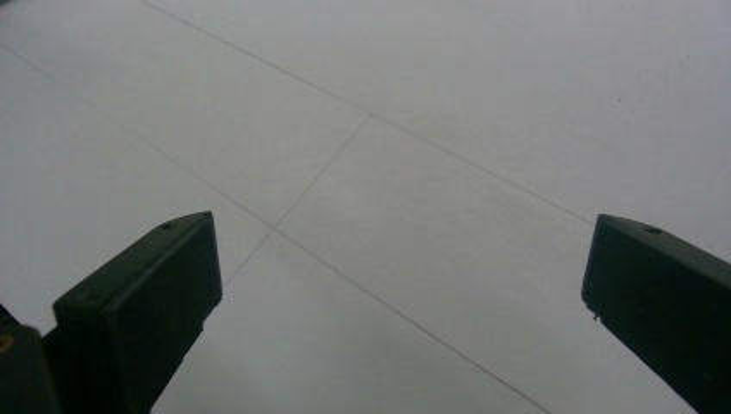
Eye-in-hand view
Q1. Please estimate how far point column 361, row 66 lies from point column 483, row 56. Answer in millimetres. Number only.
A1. 82

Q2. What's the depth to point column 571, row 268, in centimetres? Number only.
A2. 18.2

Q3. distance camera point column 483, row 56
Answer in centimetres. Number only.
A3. 25.0

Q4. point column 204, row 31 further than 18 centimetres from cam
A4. yes

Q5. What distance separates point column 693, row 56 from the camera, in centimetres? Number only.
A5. 23.7

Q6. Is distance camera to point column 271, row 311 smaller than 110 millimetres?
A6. no

